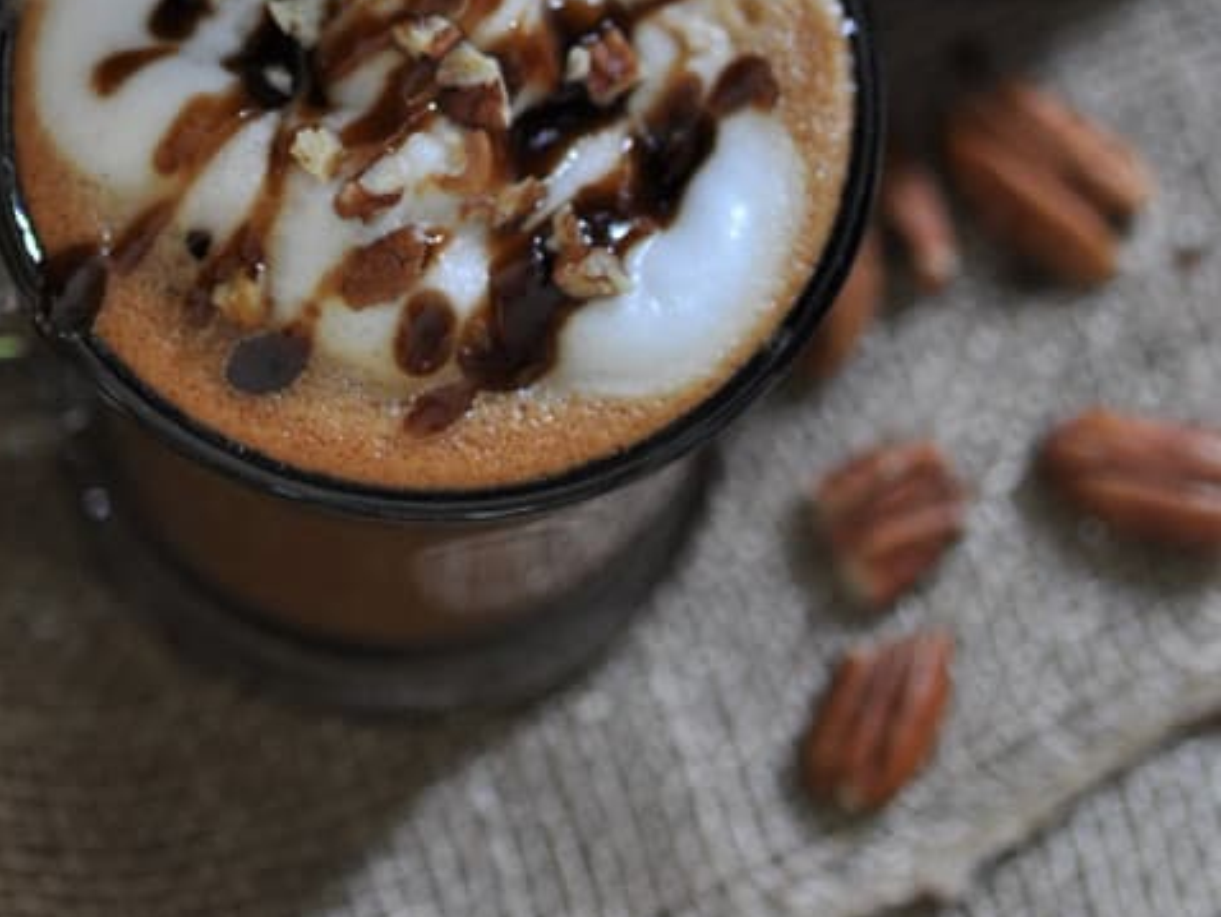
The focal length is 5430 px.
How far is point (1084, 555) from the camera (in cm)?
56.7
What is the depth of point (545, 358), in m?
0.497
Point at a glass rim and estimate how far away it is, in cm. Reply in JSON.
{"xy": [348, 489], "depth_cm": 49.3}
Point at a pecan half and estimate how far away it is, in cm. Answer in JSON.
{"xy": [1046, 177], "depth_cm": 58.1}
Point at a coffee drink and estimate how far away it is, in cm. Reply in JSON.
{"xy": [427, 95], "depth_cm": 50.1}
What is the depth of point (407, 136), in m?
0.500
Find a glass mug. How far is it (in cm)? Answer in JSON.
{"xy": [203, 489], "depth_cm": 52.4}
